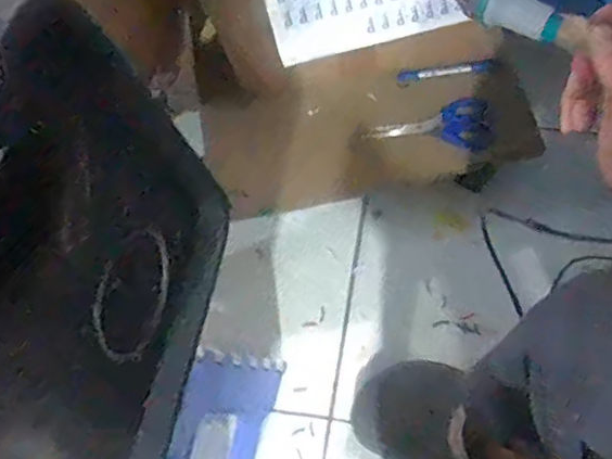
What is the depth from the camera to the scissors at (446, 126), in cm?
78.9
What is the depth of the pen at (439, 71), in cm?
79.8
